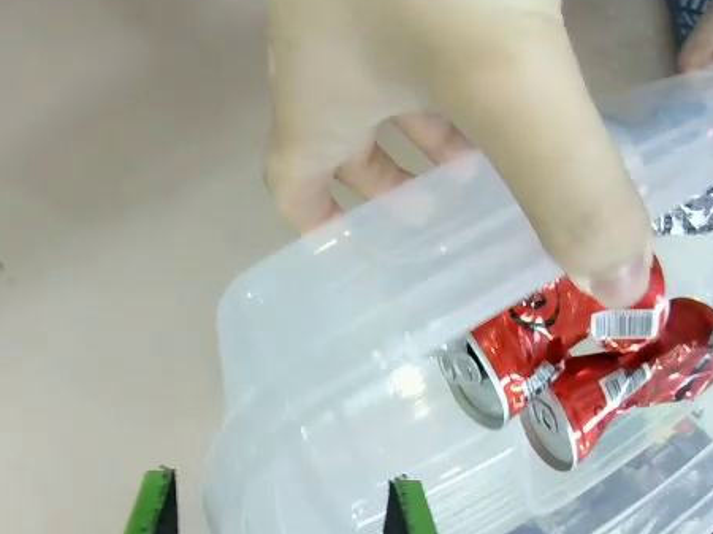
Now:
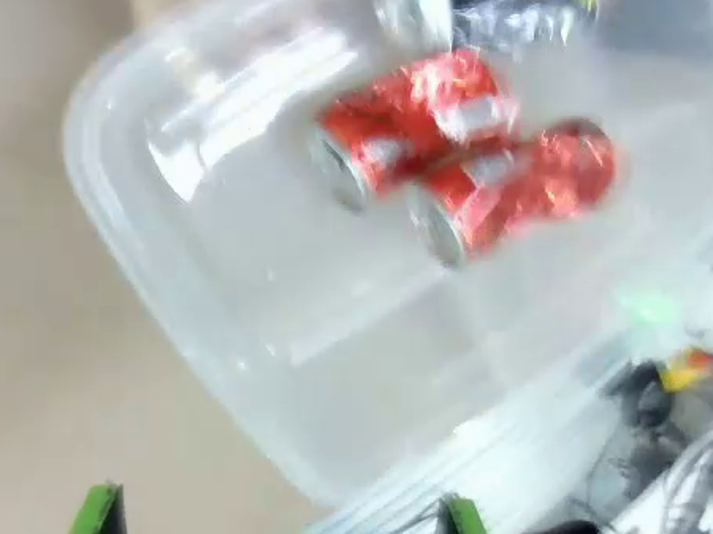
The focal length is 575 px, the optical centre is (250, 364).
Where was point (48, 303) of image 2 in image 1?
[57, 354]
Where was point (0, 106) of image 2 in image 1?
[20, 124]
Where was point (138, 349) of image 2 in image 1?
[152, 406]
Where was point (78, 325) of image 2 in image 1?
[89, 378]
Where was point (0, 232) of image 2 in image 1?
[8, 273]
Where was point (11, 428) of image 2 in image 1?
[3, 469]
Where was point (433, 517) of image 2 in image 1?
hidden
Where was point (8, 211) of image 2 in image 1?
[19, 251]
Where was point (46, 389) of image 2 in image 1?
[46, 436]
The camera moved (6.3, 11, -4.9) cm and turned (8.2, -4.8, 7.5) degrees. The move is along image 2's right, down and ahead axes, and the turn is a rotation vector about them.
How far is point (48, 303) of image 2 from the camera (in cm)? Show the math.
Same point in image 1: (57, 354)
Lens distortion: too large to triangulate
Depth ≈ 43.1 cm
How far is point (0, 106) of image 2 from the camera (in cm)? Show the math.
Same point in image 1: (20, 124)
Lens distortion: too large to triangulate
Depth ≈ 35.8 cm
